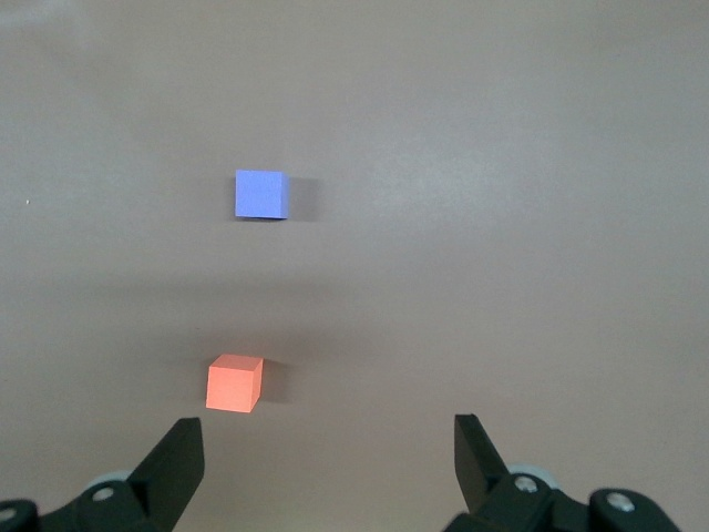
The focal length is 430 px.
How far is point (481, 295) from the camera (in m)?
0.621
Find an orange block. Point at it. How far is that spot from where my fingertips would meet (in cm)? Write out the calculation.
Where the fingertips would meet: pixel (329, 423), depth ≈ 16.4 cm
Orange block: pixel (234, 382), depth ≈ 58.2 cm
Forward = object depth - fingertip depth = 58.2 - 16.4 = 41.8 cm
Right of the fingertips ≈ -15.7 cm
Down from the fingertips ≈ 9.7 cm
Straight-line distance = √(forward² + right² + down²) = √(41.8² + (-15.7)² + 9.7²) = 45.7 cm
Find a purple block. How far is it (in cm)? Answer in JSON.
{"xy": [261, 194], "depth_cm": 55.0}
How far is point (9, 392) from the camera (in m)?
0.651
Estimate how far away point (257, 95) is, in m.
0.596
